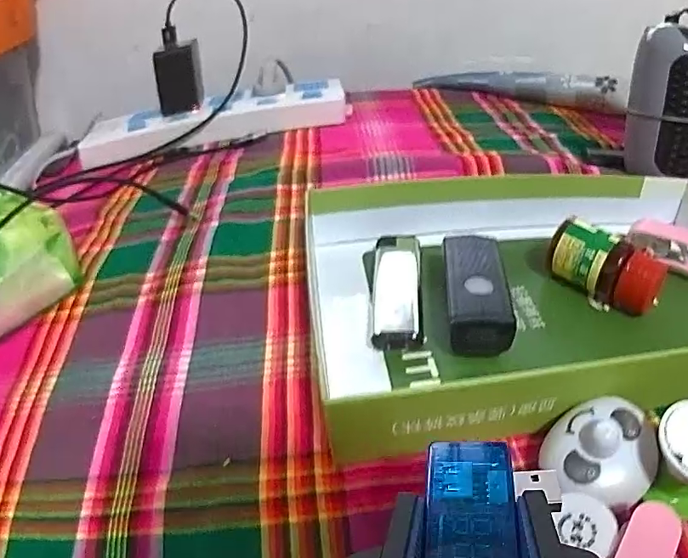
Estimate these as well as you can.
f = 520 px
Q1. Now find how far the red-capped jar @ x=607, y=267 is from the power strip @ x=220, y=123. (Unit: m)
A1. 0.351 meters

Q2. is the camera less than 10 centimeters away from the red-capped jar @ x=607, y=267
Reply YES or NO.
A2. NO

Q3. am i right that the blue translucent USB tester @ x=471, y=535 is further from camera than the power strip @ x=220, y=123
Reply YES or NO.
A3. NO

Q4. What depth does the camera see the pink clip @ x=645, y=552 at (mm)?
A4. 116 millimeters

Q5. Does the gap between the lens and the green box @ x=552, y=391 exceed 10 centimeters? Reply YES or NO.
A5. YES

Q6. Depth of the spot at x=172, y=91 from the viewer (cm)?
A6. 44.7 centimeters

